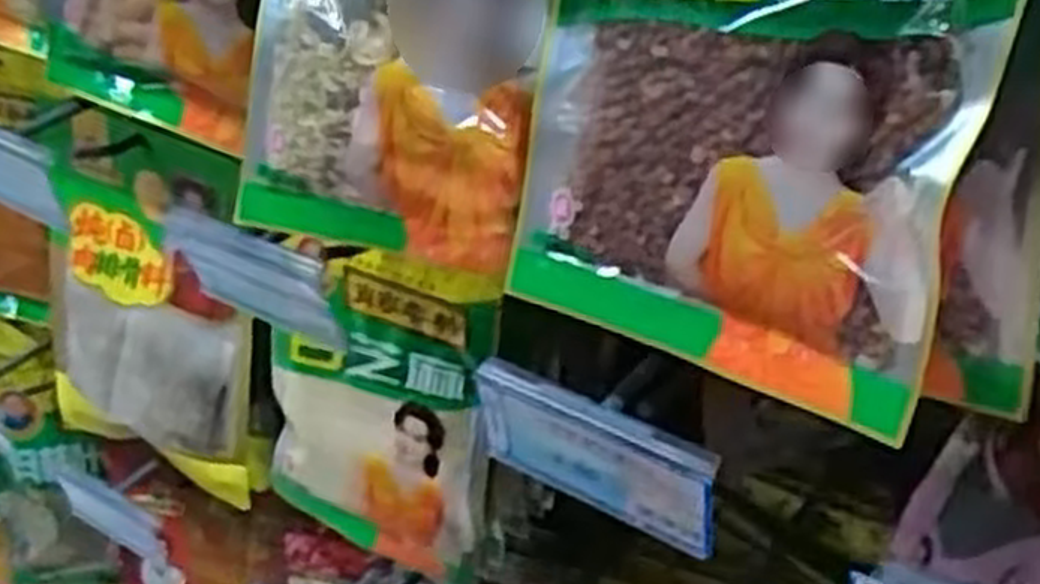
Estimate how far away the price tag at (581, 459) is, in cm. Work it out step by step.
Edge pixels: (478, 396), (713, 512)
True size ≈ 8.4 cm
Size in pixels = √((713 - 478)² + (512 - 396)²) = 262 px
Focal length ≈ 1160 px
Depth = focal length × true size / size in pixels = 1160 × 8.4 / 262 = 37.2 cm
